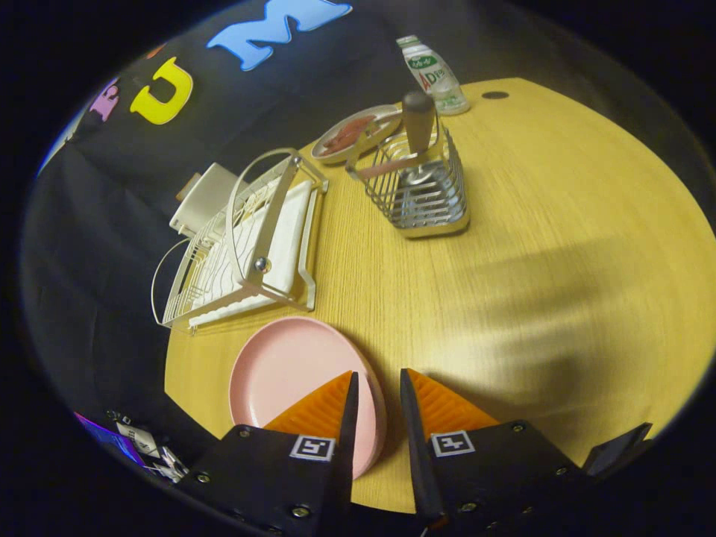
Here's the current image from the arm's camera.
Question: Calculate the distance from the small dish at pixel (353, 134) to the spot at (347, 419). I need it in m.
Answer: 0.501 metres.

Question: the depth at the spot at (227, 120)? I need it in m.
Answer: 0.514 metres.

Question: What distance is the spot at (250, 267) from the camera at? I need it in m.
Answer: 0.207 metres.

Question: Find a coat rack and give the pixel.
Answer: No coat rack in view, so I can't say.

